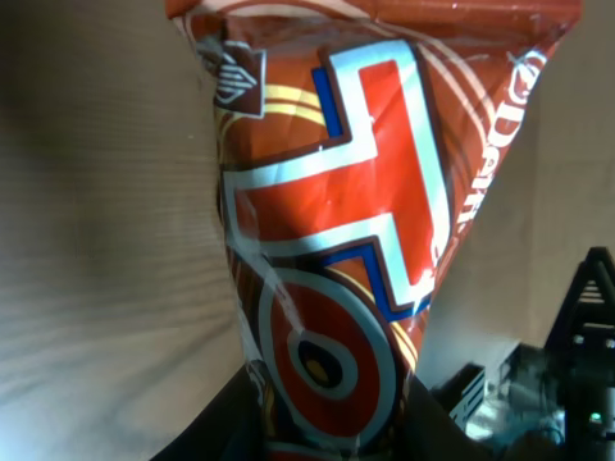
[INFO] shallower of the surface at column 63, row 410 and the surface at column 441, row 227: The surface at column 441, row 227
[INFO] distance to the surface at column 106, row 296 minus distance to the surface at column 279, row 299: 148 millimetres
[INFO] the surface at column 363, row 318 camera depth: 65 millimetres
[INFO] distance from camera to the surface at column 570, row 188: 827 millimetres
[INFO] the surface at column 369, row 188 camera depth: 66 millimetres
